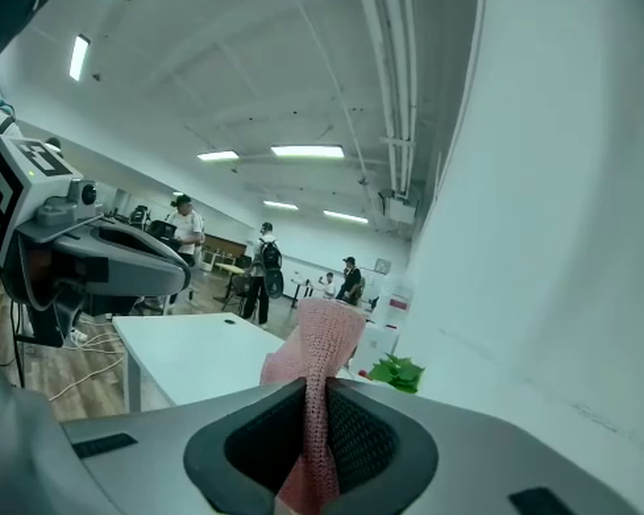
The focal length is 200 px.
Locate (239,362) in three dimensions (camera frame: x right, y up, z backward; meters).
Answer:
(-0.272, -0.337, -0.566)

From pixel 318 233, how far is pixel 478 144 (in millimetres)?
4846

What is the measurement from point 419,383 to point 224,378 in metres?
0.56

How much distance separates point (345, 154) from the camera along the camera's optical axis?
3.39m

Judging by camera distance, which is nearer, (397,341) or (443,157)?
(397,341)

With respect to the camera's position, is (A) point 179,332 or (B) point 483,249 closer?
(B) point 483,249

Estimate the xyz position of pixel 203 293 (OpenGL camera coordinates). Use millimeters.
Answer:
(-2471, -697, -3761)

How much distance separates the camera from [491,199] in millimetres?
367

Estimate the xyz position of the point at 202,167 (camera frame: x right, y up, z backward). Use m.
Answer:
(-3.089, 2.388, -4.611)

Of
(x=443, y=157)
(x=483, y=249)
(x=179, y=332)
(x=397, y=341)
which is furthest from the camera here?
(x=443, y=157)

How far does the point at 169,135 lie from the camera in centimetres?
359.0

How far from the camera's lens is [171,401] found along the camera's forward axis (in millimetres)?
306

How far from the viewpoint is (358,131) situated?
2781 millimetres

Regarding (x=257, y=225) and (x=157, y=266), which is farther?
(x=257, y=225)

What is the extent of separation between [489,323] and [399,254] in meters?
5.01

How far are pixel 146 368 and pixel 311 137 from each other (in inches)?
146.50

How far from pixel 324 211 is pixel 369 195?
142.9cm

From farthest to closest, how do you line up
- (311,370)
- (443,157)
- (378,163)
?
(378,163) > (443,157) > (311,370)

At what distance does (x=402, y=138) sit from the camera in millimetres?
1902

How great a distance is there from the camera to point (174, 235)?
198.0cm

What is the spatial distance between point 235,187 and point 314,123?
3.23 metres

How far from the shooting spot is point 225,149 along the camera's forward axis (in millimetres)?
4146

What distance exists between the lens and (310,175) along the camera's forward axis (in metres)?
4.39
